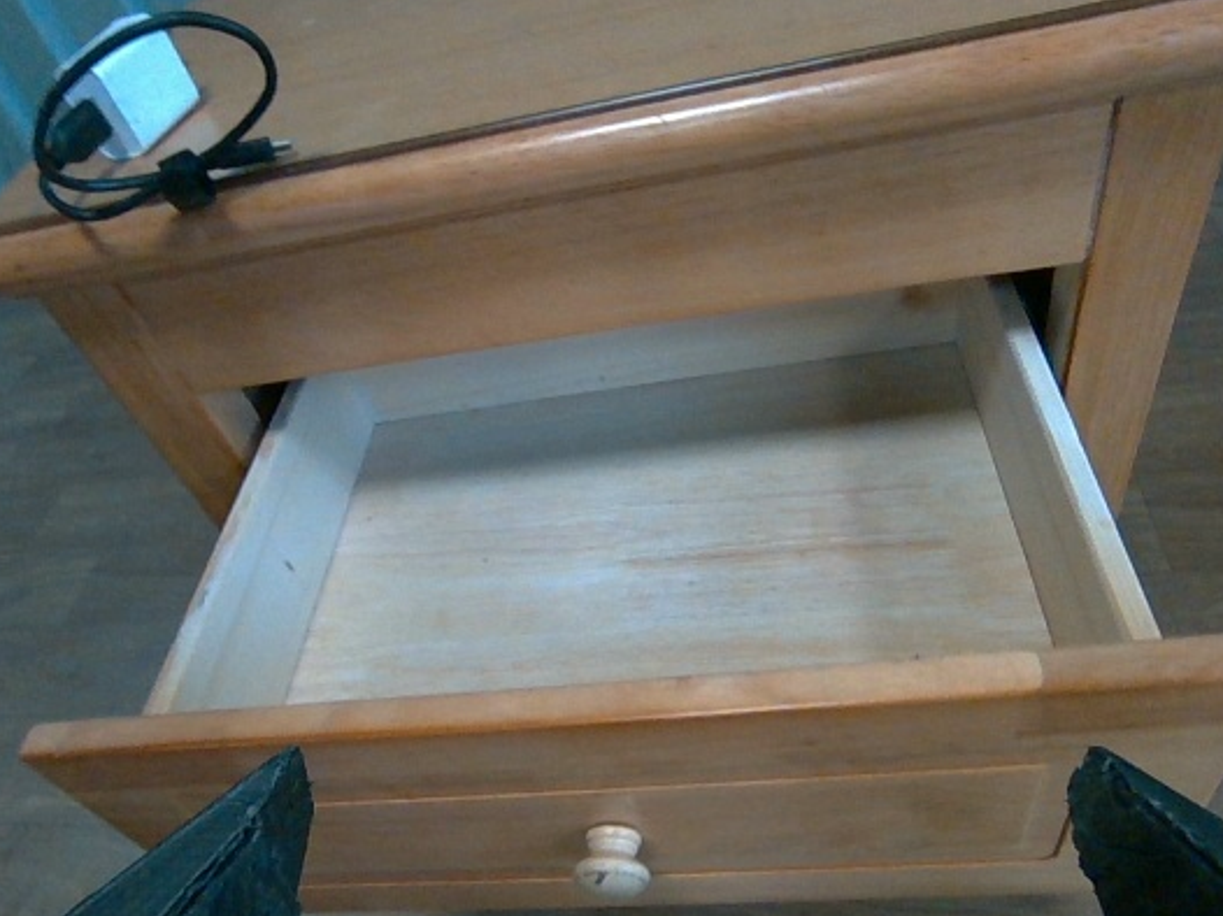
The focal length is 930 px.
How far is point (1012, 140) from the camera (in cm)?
30.8
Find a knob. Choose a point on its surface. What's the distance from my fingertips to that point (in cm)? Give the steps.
Where the fingertips would meet: pixel (669, 769), depth ≈ 10.0 cm
Knob: pixel (614, 856), depth ≈ 30.3 cm
Forward = object depth - fingertip depth = 30.3 - 10.0 = 20.3 cm
Right of the fingertips ≈ -0.2 cm
Down from the fingertips ≈ 7.4 cm
Distance = sqrt(forward^2 + right^2 + down^2) = sqrt(20.3^2 + (-0.2)^2 + 7.4^2) = 21.6 cm
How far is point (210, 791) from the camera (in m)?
0.309
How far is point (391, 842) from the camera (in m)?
0.331
